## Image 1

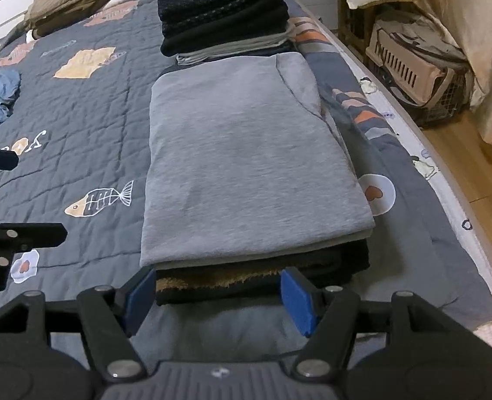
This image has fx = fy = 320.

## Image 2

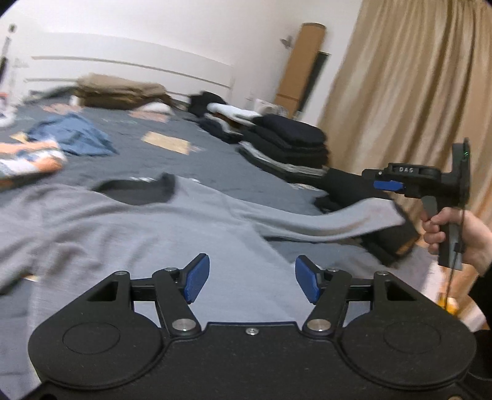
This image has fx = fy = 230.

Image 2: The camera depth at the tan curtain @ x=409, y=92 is one thousand one hundred seventy-three millimetres.
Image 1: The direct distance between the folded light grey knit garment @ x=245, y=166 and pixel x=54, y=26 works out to one thousand four hundred ninety-eight millimetres.
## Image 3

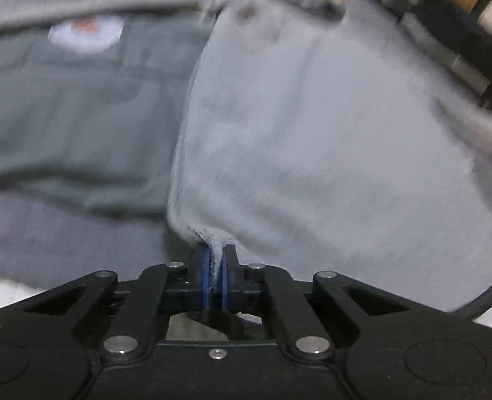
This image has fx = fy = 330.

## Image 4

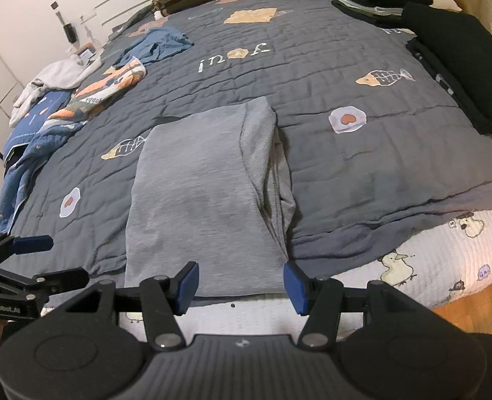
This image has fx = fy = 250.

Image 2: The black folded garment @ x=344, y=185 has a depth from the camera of six hundred fifty-eight millimetres.
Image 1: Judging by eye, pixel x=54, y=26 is one thousand one hundred eighty-nine millimetres from the camera.
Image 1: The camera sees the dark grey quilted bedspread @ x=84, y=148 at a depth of five hundred twenty-three millimetres.
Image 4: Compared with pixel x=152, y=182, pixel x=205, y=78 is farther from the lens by two hundred twenty-nine millimetres.
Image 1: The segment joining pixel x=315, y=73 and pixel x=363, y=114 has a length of one hundred seventy-five millimetres.
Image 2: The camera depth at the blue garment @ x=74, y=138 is five hundred twenty-six millimetres.
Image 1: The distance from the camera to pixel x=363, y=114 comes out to five hundred twenty-one millimetres.
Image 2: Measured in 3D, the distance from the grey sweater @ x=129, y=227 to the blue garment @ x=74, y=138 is four hundred fifty-eight millimetres.
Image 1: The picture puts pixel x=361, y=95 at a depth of five hundred eighty-one millimetres.
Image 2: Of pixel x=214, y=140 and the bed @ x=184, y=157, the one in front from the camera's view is the bed @ x=184, y=157.
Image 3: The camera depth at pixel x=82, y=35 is two hundred thirty millimetres.
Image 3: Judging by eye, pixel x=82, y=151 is one hundred seventy-nine millimetres from the camera.
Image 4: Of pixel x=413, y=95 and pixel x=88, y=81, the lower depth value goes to pixel x=413, y=95.
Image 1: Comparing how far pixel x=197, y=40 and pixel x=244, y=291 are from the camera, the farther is pixel x=197, y=40.
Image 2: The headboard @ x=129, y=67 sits one thousand two hundred eighty-eight millimetres from the camera.
